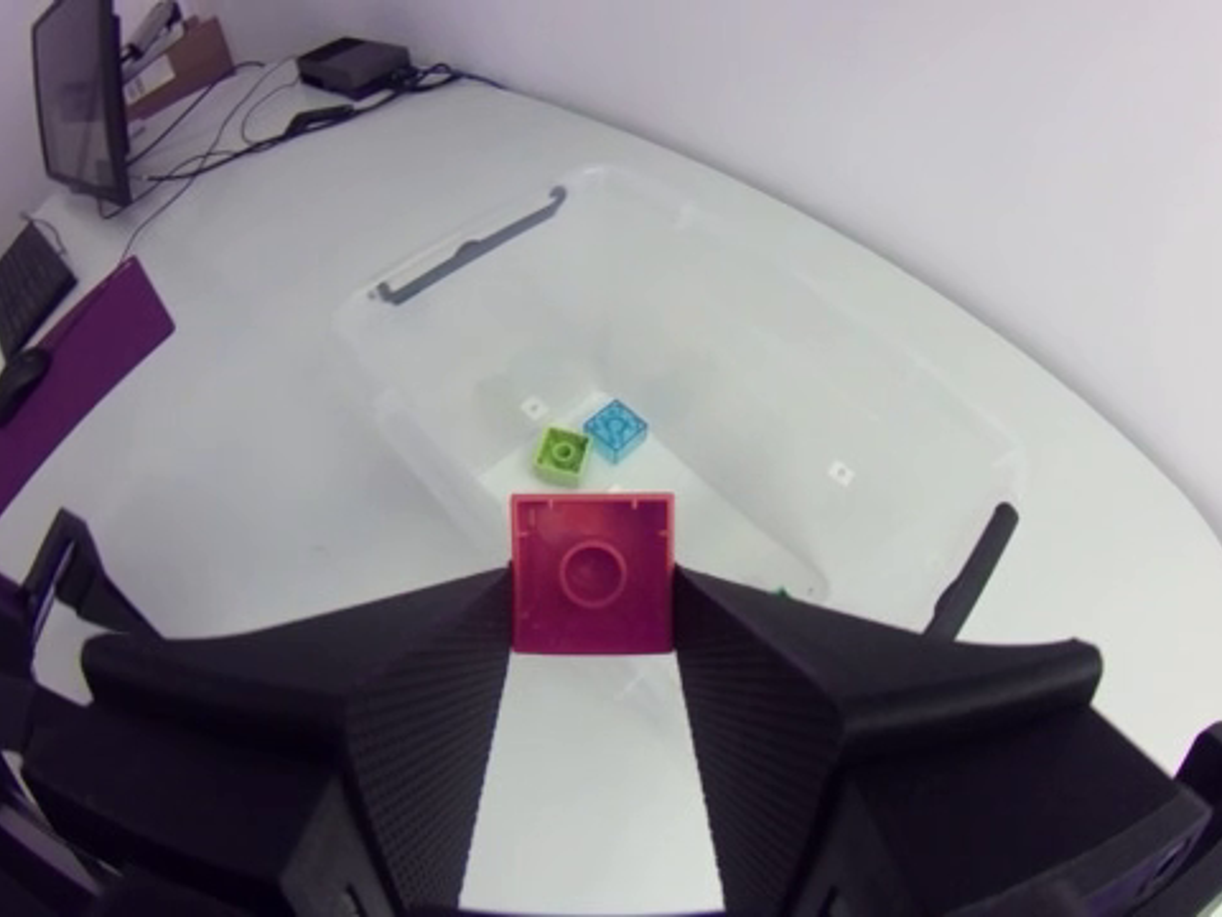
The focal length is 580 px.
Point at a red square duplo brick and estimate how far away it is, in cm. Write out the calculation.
Pixel: (591, 538)
Opposite edges: (593, 495), (593, 653)
Size in the image = 653 - 495 = 158 px
Physical size ~ 3.0 cm
Depth = focal length * physical size / size in the image = 580 * 3.0 / 158 = 11.0 cm
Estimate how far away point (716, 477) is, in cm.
38.5
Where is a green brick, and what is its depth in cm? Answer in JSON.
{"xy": [563, 447], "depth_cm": 38.6}
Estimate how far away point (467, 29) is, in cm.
72.0
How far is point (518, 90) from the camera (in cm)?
75.4
